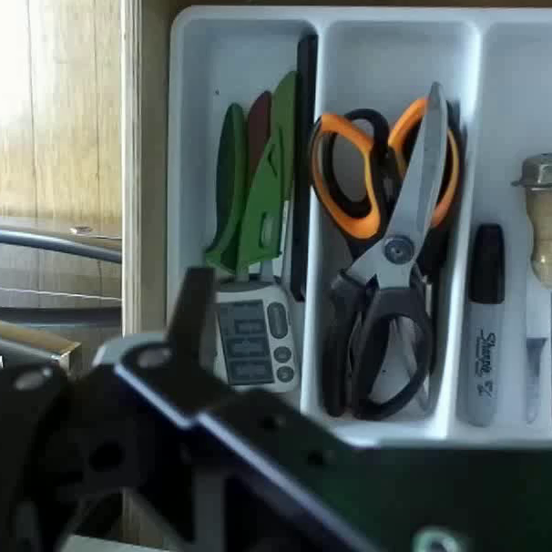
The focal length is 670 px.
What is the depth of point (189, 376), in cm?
11.1
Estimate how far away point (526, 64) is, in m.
0.414
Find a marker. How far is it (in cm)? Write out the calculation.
Position in the image: (485, 281)
Edge pixels: (477, 425), (489, 224)
Apparent size = sqrt((489 - 477)**2 + (425 - 224)**2) = 201 px
True size ~ 13.8 cm
Distance from the camera = focal length * true size / apparent size = 670 * 13.8 / 201 = 46.0 cm
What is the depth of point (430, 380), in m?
0.455
